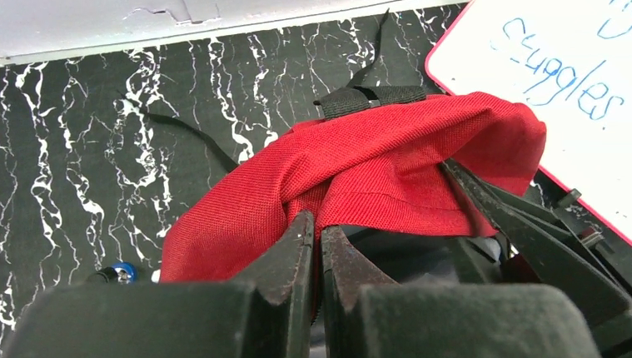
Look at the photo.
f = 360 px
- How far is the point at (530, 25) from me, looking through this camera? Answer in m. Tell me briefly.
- The z-distance from the camera to the point at (530, 25) is 0.464 m.
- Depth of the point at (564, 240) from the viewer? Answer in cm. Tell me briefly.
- In this image, the depth of the point at (564, 240) is roughly 18.9 cm.
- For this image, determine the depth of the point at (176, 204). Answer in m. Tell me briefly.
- In camera coordinates, the point at (176, 204) has a depth of 0.502 m.
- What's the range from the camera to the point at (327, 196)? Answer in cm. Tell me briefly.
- The distance from the camera to the point at (327, 196) is 14.6 cm.
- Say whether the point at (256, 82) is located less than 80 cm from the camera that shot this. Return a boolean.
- True
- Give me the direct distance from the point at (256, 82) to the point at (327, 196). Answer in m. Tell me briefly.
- Taking depth into account, the point at (256, 82) and the point at (327, 196) are 0.439 m apart.
